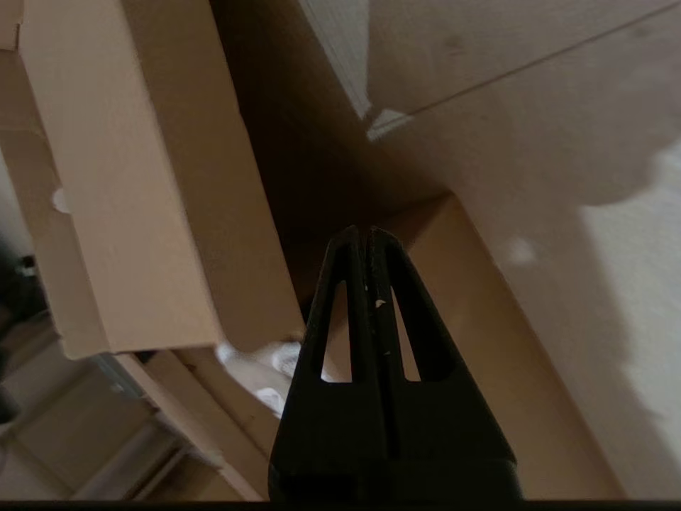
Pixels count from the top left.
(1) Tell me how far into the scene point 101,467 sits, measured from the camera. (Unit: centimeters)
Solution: The camera is 123.5 centimeters from point 101,467.
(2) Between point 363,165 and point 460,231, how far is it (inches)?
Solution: Around 2.8 inches.
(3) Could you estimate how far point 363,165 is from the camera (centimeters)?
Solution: Point 363,165 sits about 27.6 centimeters away.
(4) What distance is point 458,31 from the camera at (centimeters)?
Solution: The camera is 20.2 centimeters from point 458,31.
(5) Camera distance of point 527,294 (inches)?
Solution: Depth: 10.4 inches.
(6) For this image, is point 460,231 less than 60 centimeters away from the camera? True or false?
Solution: true
